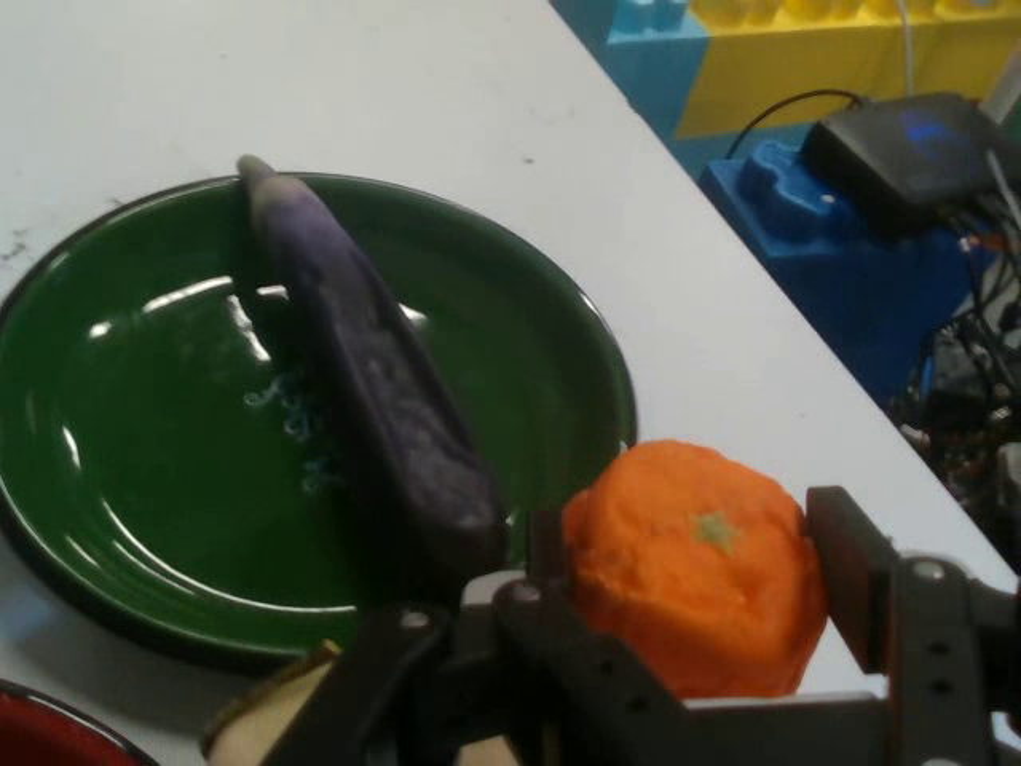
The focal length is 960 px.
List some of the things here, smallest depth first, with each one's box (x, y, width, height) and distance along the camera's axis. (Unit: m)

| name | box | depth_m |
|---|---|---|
| red bowl | [0, 681, 156, 85] | 0.240 |
| purple eggplant | [238, 156, 269, 439] | 0.309 |
| green plate | [0, 176, 637, 493] | 0.335 |
| blue plastic block | [700, 142, 270, 263] | 1.033 |
| blue plastic block | [598, 14, 112, 131] | 1.220 |
| yellow plastic block | [675, 0, 346, 139] | 1.289 |
| blue plastic block | [668, 123, 144, 57] | 1.373 |

